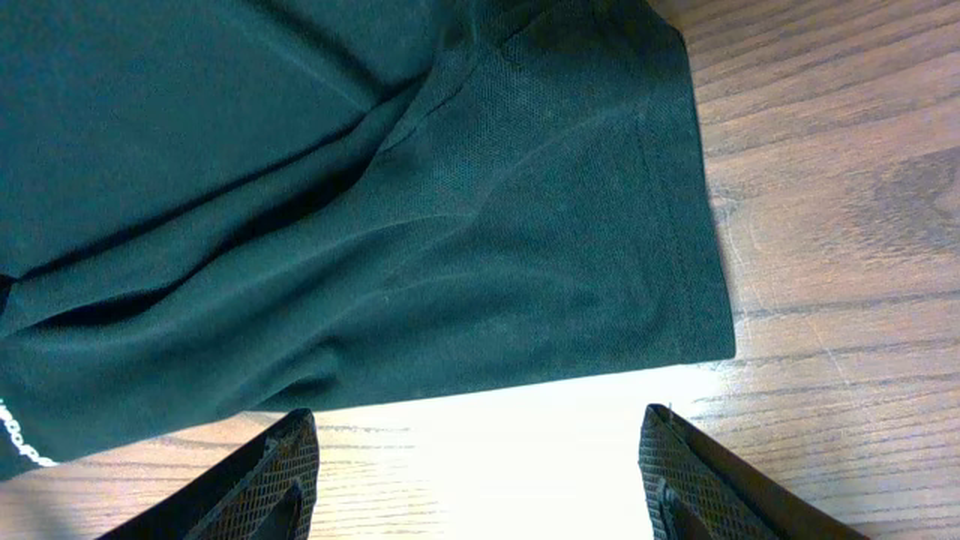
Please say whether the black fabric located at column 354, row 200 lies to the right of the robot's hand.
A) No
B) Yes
A
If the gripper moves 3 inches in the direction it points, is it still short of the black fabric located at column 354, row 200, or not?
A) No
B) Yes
B
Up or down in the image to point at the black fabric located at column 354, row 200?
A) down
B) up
B
